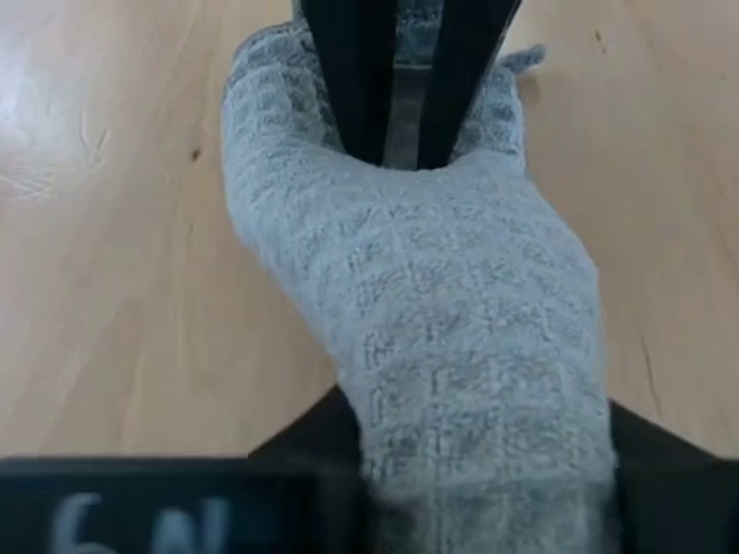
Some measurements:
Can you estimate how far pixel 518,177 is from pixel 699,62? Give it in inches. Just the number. 3.3
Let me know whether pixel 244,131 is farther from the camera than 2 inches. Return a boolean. True
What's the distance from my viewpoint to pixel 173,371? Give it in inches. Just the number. 4.1
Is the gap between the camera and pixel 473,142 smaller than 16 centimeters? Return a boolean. True
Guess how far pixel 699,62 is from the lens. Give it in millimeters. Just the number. 138
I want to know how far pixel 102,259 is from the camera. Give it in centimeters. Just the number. 12.0
